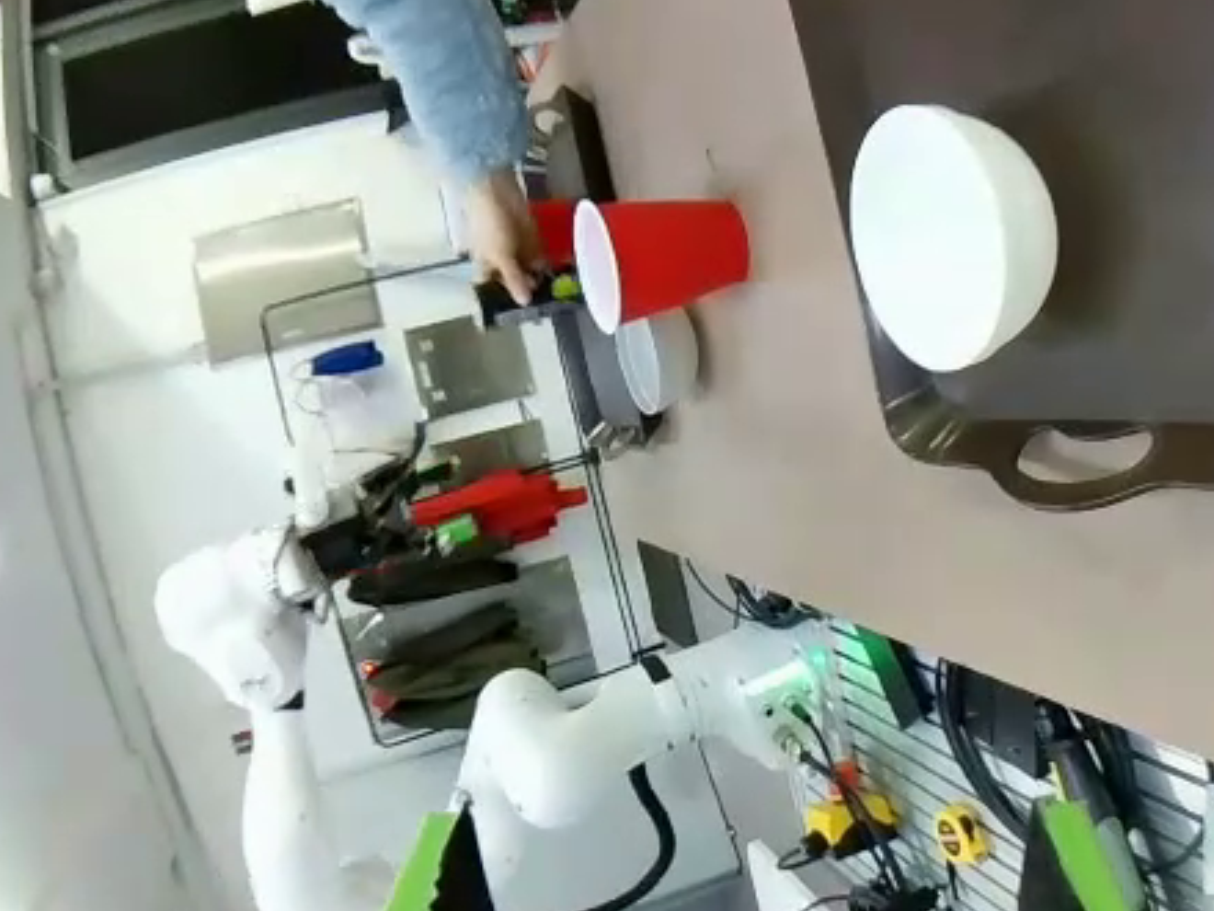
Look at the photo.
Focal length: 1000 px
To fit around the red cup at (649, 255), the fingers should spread 3.0 inches.
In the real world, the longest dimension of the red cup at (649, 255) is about 4.9 inches.
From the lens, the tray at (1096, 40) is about 13.3 inches away.
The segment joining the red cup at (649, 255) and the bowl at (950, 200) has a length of 13.0 inches.
